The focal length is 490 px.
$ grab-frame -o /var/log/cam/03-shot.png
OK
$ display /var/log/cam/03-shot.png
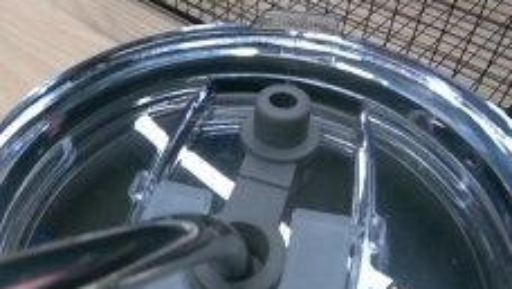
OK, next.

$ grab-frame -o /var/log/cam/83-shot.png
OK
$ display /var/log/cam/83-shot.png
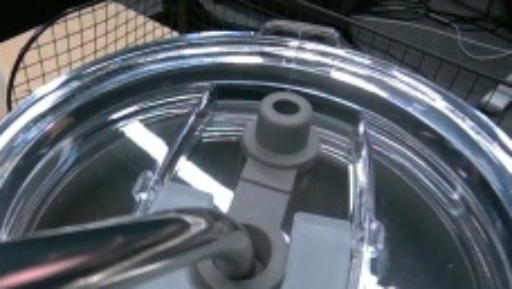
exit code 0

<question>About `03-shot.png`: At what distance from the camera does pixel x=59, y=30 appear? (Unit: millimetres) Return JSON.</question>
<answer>{"estimate_mm": 377}</answer>
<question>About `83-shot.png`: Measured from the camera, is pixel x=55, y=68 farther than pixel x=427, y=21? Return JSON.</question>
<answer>{"estimate": false}</answer>
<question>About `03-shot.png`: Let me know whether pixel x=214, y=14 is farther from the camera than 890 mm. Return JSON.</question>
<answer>{"estimate": false}</answer>
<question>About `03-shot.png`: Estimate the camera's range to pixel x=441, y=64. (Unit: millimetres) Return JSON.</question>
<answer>{"estimate_mm": 358}</answer>
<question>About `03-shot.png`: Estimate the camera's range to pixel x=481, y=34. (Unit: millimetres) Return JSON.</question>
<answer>{"estimate_mm": 382}</answer>
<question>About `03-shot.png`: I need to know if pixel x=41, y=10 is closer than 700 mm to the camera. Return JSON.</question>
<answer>{"estimate": true}</answer>
